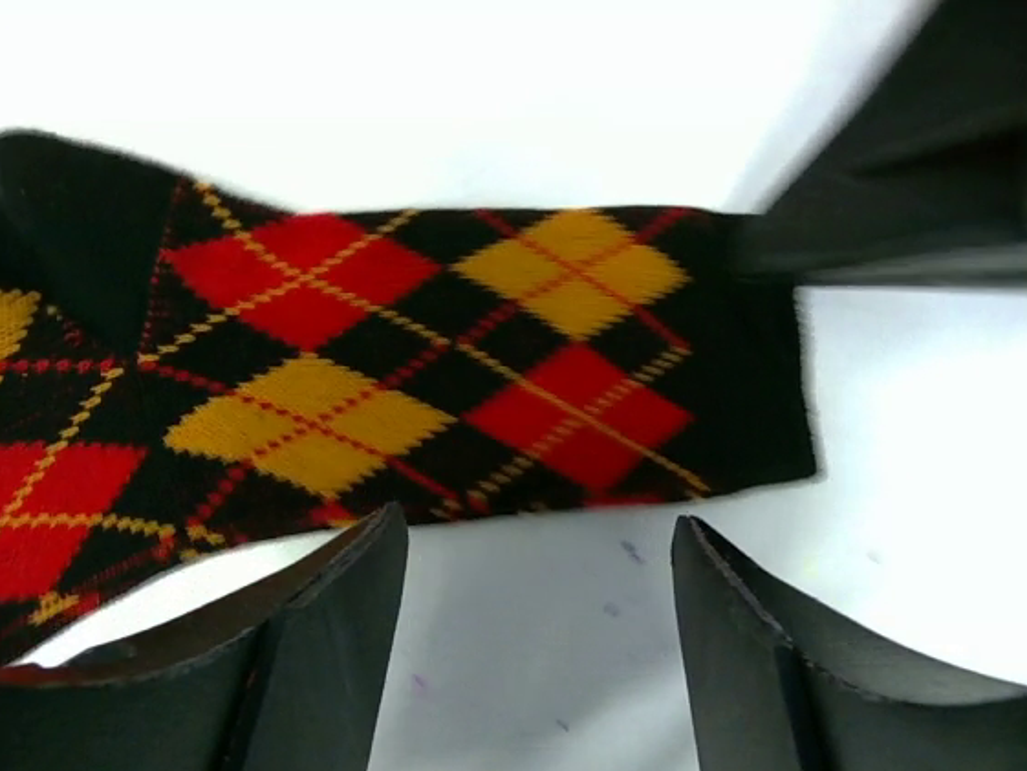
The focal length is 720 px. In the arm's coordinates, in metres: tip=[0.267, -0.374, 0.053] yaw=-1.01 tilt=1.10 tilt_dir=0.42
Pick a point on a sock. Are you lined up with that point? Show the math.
Sock: at (222, 370)
Going straight down, the gripper lands at: (505, 540)
Gap right in the image ≈ -0.070 m
Gap up in the image ≈ 0.038 m
Image right, in the arm's axes = (cos(yaw), sin(yaw)) = (cos(-1.01), sin(-1.01)) = (0.532, -0.847)
Image up, in the arm's axes = (-sin(yaw), cos(yaw)) = (0.847, 0.532)
Move = gap right × image right + gap up × image up = -0.070 × (0.532, -0.847) + 0.038 × (0.847, 0.532) = (-0.005, 0.080) m
New position = tip + move = (0.267, -0.374) + (-0.005, 0.080) = (0.262, -0.294) m
Length of the move = √((-0.005)² + 0.080²) = 0.080 m
Lined up (within 0.02 m)? 0.080 ≥ 0.02, so no
